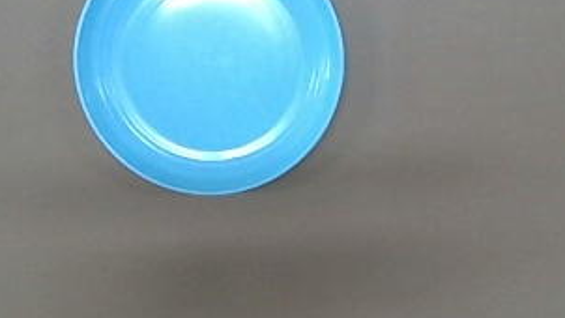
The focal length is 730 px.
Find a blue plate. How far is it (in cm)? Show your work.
Location: (210, 51)
Endpoints: (73, 59), (343, 59)
Size in the image = 343 − 73 = 270 px
Actual size ≈ 19.7 cm
Depth = focal length × actual size ÷ size in the image = 730 × 19.7 ÷ 270 = 53.3 cm
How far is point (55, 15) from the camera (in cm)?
54.8
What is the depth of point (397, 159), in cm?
56.3
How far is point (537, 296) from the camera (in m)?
0.578
